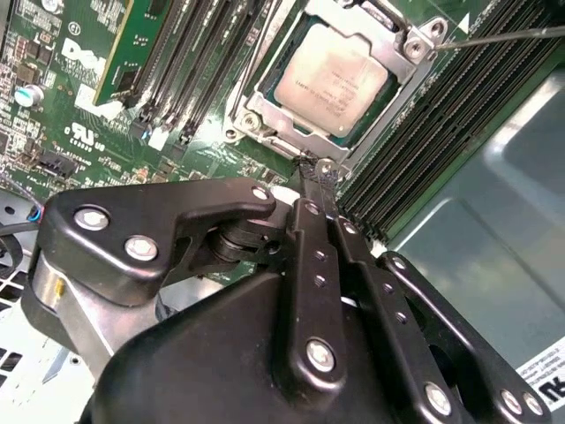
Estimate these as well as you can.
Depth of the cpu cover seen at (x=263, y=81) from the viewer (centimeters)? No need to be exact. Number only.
17
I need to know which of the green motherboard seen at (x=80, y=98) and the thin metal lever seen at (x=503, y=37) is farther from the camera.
green motherboard
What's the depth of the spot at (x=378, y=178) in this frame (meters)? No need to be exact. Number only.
0.20
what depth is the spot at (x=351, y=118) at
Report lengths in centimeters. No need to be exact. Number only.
17
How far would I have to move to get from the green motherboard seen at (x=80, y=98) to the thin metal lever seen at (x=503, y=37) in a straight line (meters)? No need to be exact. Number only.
0.18
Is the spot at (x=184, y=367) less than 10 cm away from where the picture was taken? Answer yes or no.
yes
